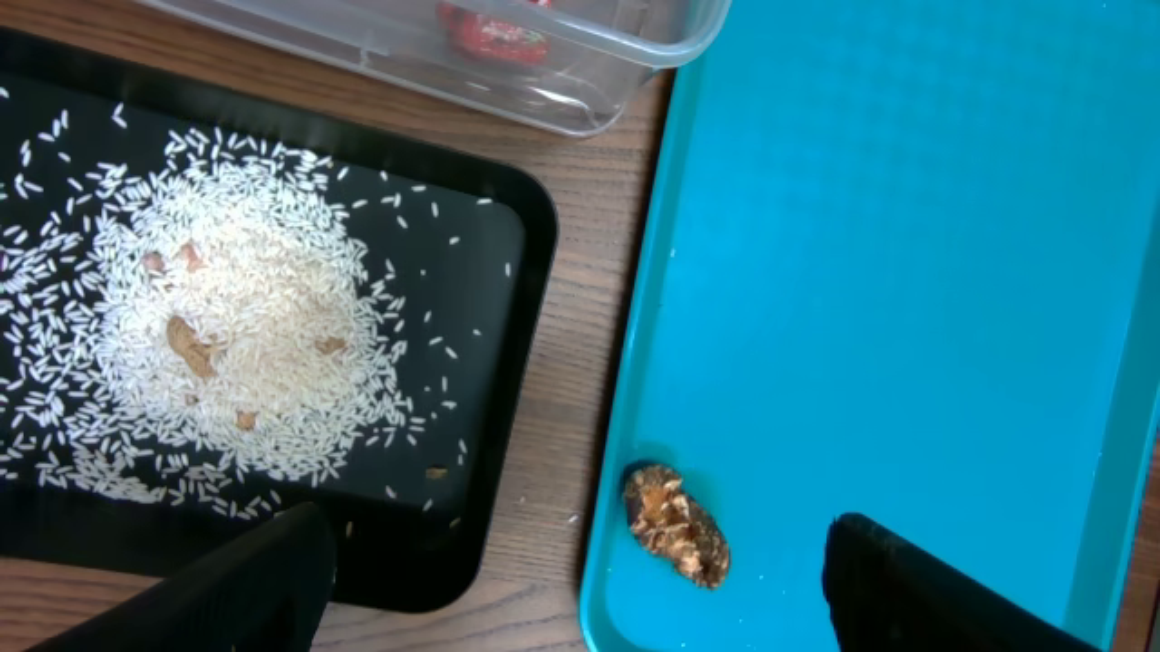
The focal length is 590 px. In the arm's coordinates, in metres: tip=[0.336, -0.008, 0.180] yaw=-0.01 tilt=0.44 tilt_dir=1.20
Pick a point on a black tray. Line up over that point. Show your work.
Black tray: pixel (412, 551)
Spot straight below the gripper: (516, 385)
Gap right in the picture ≈ -0.047 m
Gap up in the picture ≈ -0.078 m
Picture right, in the arm's axes = (cos(yaw), sin(yaw)) = (cos(-0.01), sin(-0.01)) = (1.000, -0.010)
Picture up, in the arm's axes = (-sin(yaw), cos(yaw)) = (0.010, 1.000)
Move = gap right × picture right + gap up × picture up = -0.047 × (1.000, -0.010) + (-0.078) × (0.010, 1.000) = (-0.048, -0.078) m
New position = tip + move = (0.336, -0.008) + (-0.048, -0.078) = (0.288, -0.086) m
Distance to move = √((-0.048)² + (-0.078)²) = 0.092 m
Already lined up (within 0.02 m)? 0.092 ≥ 0.02, so no
